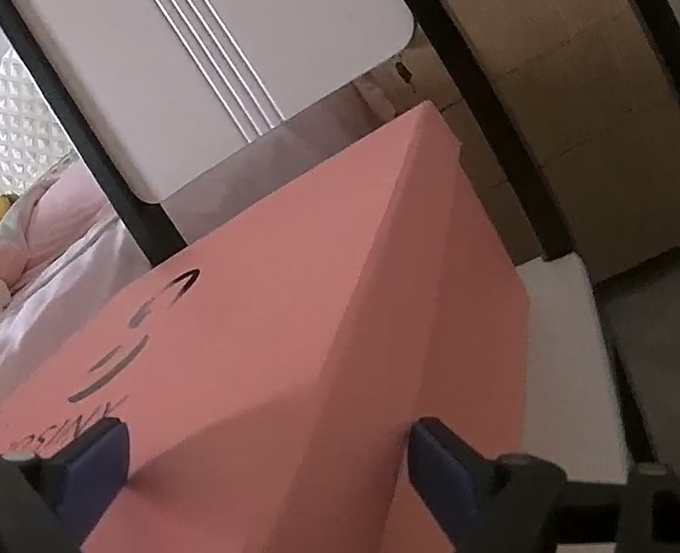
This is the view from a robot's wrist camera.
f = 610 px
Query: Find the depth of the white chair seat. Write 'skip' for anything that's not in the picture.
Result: 401 millimetres.
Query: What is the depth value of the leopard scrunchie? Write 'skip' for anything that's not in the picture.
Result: skip
